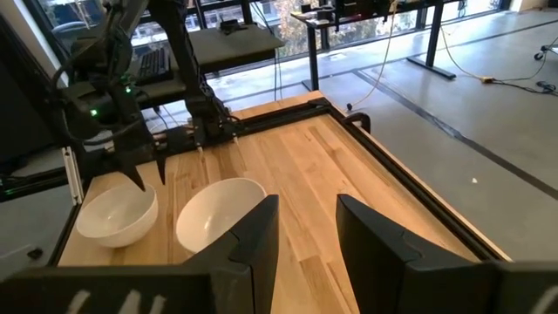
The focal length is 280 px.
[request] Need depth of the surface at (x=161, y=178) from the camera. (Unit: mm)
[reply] I'd estimate 697 millimetres.
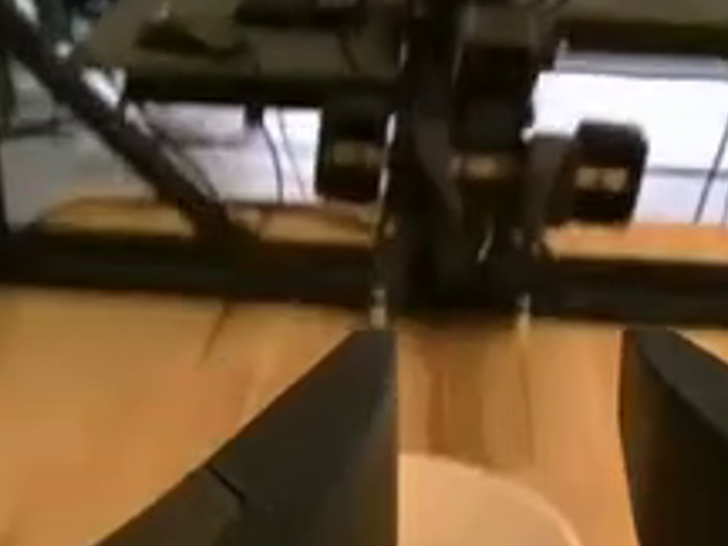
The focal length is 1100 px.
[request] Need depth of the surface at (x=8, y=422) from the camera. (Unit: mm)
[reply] I'd estimate 730 millimetres.
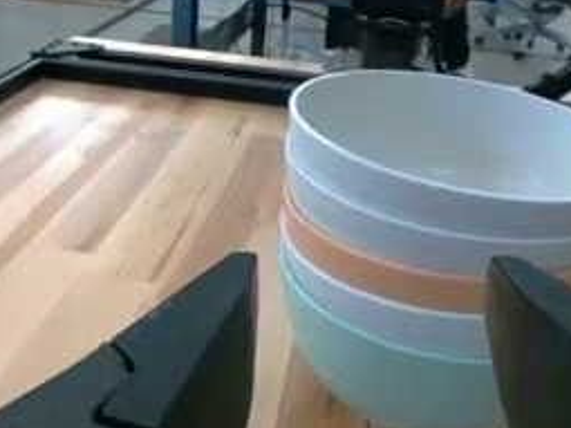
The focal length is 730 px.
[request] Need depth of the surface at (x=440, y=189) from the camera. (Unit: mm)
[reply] I'd estimate 244 millimetres.
